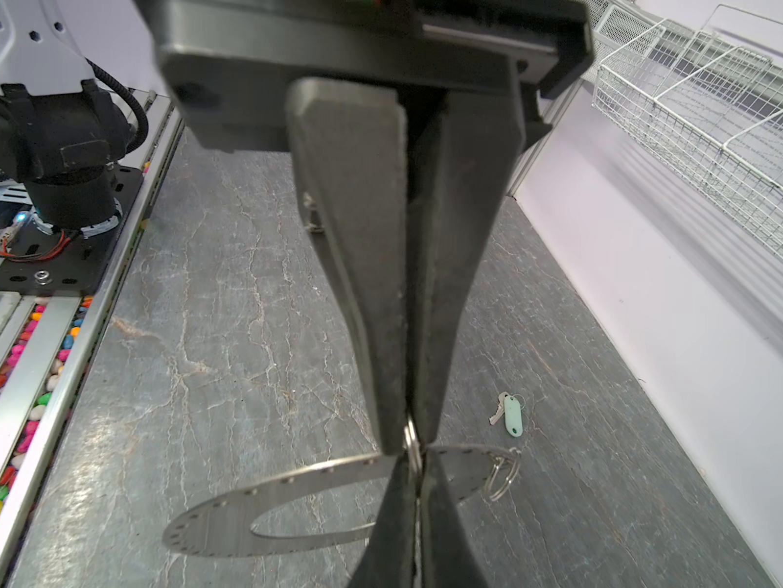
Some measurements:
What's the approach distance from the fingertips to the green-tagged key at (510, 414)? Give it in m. 0.239
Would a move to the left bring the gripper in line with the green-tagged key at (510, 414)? no
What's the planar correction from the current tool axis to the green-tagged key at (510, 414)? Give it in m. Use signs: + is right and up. [0.119, -0.227]
